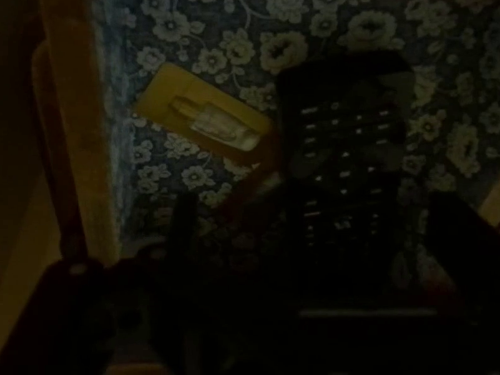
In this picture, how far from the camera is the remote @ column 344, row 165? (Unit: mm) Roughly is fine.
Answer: 204 mm
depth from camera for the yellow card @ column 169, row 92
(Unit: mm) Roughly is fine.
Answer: 200 mm
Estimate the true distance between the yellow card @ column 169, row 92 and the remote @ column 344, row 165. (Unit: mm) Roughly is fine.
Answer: 84 mm
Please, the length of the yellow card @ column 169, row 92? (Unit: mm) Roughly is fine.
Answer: 71 mm
